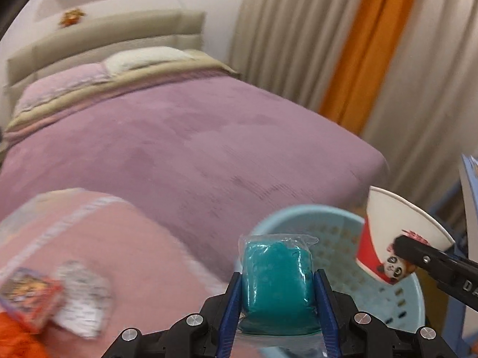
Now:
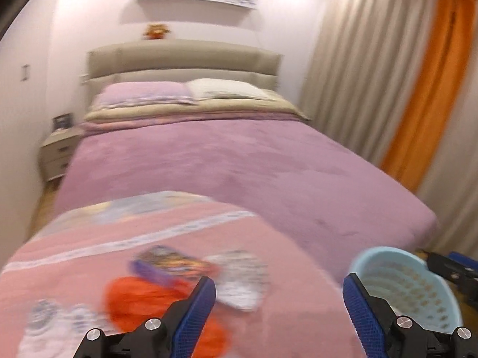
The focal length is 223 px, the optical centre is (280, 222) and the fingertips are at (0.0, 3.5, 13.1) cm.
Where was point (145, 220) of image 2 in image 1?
[19, 237]
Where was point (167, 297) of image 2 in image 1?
[10, 337]
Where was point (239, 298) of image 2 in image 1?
[82, 321]
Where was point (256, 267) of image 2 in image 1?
[91, 279]
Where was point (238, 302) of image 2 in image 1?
[81, 326]
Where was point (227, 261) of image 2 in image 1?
[66, 276]
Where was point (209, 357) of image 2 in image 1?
out of view
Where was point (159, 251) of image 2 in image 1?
[18, 276]
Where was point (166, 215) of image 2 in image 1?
[34, 225]
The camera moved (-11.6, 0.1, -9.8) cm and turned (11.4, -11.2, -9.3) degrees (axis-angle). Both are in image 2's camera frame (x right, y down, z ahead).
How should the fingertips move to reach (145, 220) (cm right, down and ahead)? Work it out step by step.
Same point in image 1: (19, 237)
Lens distortion: too large to triangulate
Depth ≈ 29.5 cm
Right of the camera ≈ -20.5 cm
Down from the camera ≈ -0.4 cm
Offset = (right, down, depth) - fingertips = (-20.5, -0.4, 29.5) - (0.0, 3.5, 13.1) = (-20.5, -3.9, 16.4) cm
Would the fingertips close on that exact spot? no
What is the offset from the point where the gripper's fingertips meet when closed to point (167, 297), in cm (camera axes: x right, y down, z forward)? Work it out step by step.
Same point in image 1: (10, 337)
Lens distortion: too large to triangulate
Depth ≈ 18.0 cm
Right of the camera ≈ -10.5 cm
Down from the camera ≈ 7.0 cm
Offset = (right, down, depth) - fingertips = (-10.5, 7.0, 18.0) - (0.0, 3.5, 13.1) = (-10.5, 3.5, 4.9) cm
Would the fingertips close on that exact spot? no
